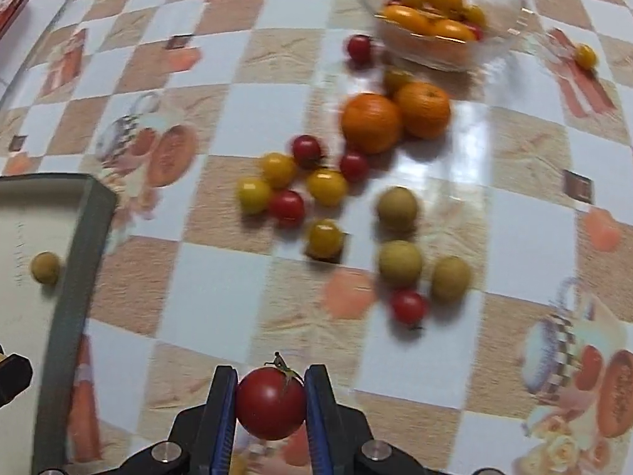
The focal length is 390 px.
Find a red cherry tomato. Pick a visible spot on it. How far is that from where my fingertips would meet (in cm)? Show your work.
Where the fingertips would meet: pixel (271, 387), depth ≈ 12.9 cm
Red cherry tomato: pixel (270, 403), depth ≈ 10.2 cm
Ahead = object depth − fingertip depth = 10.2 − 12.9 = -2.7 cm
Right of the fingertips ≈ -0.1 cm
Down from the fingertips ≈ -0.3 cm
Straight-line distance = √(ahead² + right² + down²) = √((-2.7)² + (-0.1)² + (-0.3)²) = 2.7 cm
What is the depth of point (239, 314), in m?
0.228
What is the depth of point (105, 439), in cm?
23.4
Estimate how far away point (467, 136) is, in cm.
21.3
